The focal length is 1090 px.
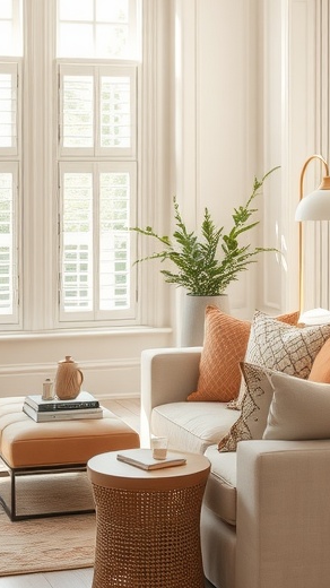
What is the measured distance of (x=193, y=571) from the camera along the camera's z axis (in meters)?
3.40

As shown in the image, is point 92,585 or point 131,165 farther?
point 131,165

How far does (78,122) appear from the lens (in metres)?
7.08

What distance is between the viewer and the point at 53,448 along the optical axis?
4.48m

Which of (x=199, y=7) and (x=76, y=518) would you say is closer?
(x=76, y=518)

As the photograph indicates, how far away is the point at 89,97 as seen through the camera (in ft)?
23.3

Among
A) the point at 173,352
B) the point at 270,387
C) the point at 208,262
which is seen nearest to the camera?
the point at 270,387

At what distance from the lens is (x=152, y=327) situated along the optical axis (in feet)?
24.1

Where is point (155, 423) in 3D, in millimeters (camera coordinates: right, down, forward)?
(-41, 554, 4728)

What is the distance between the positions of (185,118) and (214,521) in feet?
12.8

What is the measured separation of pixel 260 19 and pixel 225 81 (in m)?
0.47

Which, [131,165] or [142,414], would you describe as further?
[131,165]

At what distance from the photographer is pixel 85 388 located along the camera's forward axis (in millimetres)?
7151

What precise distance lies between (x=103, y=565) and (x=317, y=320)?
1833 millimetres

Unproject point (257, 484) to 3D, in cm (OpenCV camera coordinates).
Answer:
(27, 55, 320)

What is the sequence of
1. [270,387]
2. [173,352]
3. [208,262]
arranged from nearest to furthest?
[270,387], [173,352], [208,262]

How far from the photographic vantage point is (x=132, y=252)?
725cm

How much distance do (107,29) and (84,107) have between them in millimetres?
561

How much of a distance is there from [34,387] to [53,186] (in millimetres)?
1295

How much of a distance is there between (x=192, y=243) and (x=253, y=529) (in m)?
3.37

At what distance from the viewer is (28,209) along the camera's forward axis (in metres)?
6.98

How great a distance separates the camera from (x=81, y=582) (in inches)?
153

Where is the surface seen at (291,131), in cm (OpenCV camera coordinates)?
(77, -99, 662)
